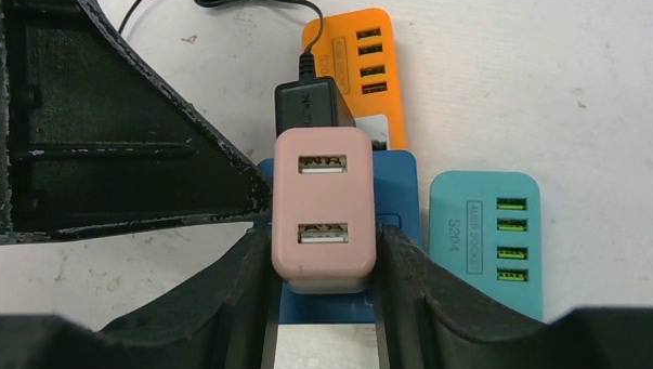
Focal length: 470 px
(1) Please tell me the depth of the point at x=180, y=347 as seen from the camera. Give it in cm. Number only.
Solution: 5.6
(2) Can you tell how much farther the camera is from the point at x=1, y=291 than from the point at x=402, y=156? Give it in cm. Number only.
Solution: 13.2
(3) How much farther from the camera is the point at x=329, y=331 than the point at x=531, y=298? Give it in cm. Number only.
Solution: 4.2
(4) Identify the one closer to the camera: the point at x=632, y=132 or the point at x=88, y=35.
Solution: point at x=88, y=35
(5) how far away is the point at x=402, y=156 from the point at x=329, y=331
Give it in cm. Number only.
Solution: 12.0
